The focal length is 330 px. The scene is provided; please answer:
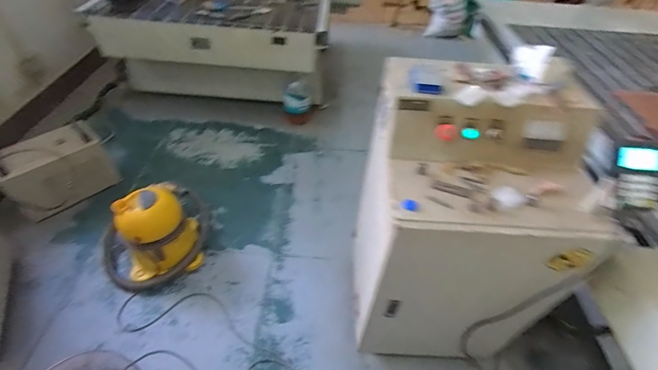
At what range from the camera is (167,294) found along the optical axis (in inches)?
61.87

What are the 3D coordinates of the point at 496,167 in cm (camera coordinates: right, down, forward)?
(44.8, -4.8, 88.1)

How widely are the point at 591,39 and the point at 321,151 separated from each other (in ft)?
6.075

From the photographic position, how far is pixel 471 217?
2.536 ft

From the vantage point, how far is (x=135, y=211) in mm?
1438

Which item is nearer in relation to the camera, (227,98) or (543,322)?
(543,322)

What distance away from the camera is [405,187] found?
0.847 m

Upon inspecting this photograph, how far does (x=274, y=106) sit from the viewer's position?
2.615m

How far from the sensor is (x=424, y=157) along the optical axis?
0.901 meters

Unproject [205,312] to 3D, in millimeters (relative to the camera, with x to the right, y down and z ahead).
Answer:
(-575, 593, 1535)

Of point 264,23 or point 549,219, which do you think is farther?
point 264,23

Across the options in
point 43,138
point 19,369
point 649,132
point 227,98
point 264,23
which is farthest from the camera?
point 227,98

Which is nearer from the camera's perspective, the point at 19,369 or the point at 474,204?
the point at 474,204

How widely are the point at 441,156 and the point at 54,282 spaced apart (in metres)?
1.832

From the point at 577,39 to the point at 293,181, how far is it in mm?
2011

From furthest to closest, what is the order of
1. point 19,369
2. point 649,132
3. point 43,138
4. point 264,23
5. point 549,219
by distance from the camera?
point 264,23, point 43,138, point 649,132, point 19,369, point 549,219

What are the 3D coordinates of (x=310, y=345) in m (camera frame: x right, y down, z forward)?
(-0.081, 0.703, 1.447)

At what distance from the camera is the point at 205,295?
1589 millimetres

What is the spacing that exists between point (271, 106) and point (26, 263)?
174.1 centimetres

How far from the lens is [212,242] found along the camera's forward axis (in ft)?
6.013

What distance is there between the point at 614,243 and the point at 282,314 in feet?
4.127

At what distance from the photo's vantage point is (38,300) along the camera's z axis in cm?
150.5

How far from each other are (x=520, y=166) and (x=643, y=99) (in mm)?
1240
